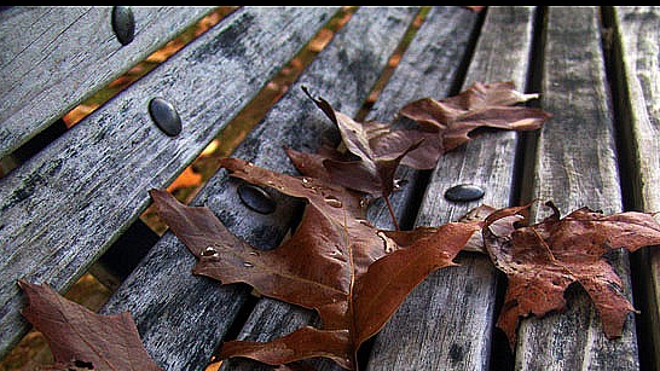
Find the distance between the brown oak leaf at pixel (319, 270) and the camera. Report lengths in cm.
44.6 centimeters
